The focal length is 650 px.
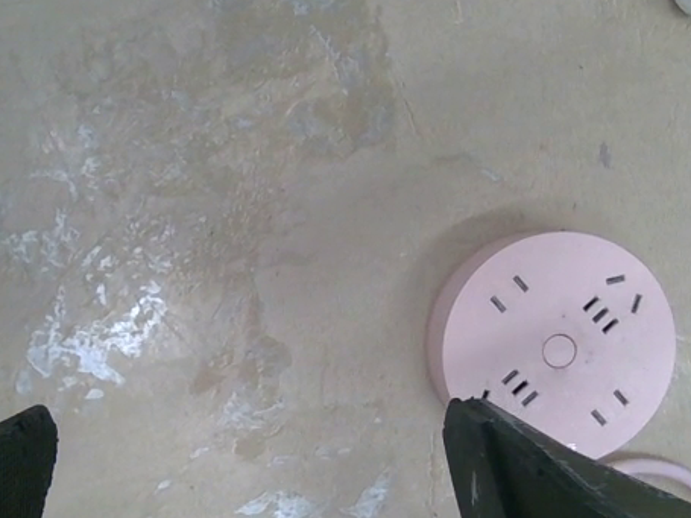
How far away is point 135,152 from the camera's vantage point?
0.287 metres

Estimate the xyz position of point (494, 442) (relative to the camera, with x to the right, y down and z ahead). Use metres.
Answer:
(0.026, 0.033, 0.117)

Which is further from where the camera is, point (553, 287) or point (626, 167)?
point (626, 167)

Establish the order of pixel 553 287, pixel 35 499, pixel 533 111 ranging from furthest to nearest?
pixel 533 111 → pixel 553 287 → pixel 35 499

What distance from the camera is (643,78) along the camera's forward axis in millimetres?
309

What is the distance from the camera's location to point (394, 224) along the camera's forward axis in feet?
0.982

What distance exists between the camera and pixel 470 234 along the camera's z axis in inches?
11.93

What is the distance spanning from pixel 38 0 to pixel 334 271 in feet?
0.577

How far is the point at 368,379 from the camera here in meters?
0.300

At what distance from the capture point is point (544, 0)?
304mm

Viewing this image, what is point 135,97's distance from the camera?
287 millimetres

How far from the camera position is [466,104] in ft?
0.989

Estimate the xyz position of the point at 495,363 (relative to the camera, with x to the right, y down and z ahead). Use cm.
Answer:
(6.2, 4.4, 27.5)

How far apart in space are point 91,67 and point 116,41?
0.016m

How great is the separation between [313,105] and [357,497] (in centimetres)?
18.1

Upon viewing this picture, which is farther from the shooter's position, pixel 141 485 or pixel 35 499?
pixel 141 485

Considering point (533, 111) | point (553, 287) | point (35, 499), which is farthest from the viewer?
point (533, 111)

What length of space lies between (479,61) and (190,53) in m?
0.128

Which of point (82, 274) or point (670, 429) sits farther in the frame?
point (670, 429)

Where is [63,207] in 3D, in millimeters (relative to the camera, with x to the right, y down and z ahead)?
(-126, -23, 284)

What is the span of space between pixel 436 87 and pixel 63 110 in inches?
6.54

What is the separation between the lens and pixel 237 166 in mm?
292

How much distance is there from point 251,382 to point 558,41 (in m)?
0.206
